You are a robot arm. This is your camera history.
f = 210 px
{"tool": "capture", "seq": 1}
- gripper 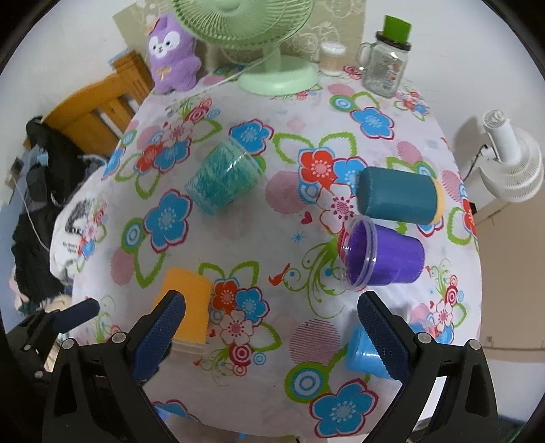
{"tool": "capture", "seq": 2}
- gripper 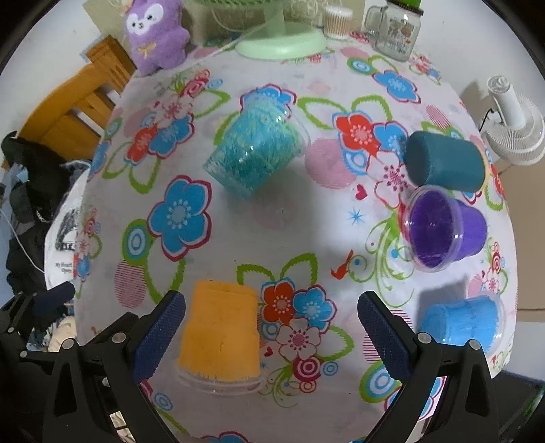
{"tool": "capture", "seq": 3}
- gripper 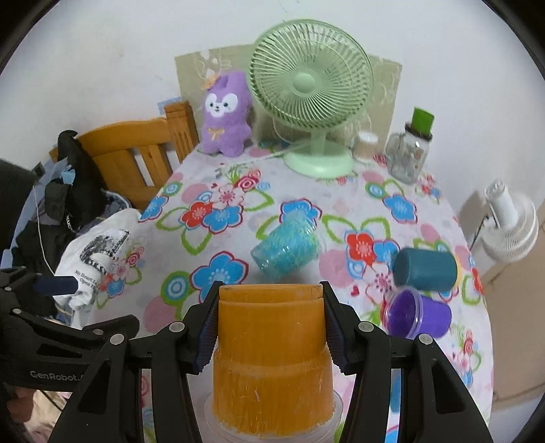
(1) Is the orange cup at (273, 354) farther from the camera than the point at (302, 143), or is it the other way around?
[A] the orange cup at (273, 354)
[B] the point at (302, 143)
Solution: [B] the point at (302, 143)
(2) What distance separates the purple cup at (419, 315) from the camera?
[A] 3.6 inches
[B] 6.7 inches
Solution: [B] 6.7 inches
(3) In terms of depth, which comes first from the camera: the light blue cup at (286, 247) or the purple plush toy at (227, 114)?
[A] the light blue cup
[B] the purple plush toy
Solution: [A] the light blue cup
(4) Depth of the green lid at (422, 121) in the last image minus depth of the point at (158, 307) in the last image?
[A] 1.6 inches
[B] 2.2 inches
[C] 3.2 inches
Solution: [B] 2.2 inches
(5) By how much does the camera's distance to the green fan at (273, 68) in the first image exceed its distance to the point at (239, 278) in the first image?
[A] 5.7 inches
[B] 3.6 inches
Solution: [B] 3.6 inches
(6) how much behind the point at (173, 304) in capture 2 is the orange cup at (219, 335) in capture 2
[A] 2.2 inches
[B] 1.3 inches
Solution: [B] 1.3 inches
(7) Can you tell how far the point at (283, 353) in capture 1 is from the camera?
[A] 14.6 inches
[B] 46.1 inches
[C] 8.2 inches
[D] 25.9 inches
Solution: [C] 8.2 inches
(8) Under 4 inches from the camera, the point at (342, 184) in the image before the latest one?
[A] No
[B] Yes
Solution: [A] No
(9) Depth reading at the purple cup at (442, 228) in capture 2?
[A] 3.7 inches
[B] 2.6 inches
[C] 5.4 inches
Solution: [C] 5.4 inches
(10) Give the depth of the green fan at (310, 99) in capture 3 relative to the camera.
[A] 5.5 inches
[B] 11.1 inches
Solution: [B] 11.1 inches
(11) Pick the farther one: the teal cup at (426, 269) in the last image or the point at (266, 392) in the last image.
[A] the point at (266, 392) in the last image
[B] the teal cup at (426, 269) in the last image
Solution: [B] the teal cup at (426, 269) in the last image
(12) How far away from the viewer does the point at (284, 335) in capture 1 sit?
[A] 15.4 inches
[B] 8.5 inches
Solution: [B] 8.5 inches
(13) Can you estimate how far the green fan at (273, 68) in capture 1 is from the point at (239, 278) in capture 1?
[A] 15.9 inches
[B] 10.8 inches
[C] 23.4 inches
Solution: [A] 15.9 inches
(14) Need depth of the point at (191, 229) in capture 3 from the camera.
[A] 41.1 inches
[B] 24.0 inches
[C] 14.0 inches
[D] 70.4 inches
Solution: [C] 14.0 inches
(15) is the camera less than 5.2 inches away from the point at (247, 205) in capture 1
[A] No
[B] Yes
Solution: [A] No
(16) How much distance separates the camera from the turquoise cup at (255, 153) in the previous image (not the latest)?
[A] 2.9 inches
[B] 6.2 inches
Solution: [B] 6.2 inches
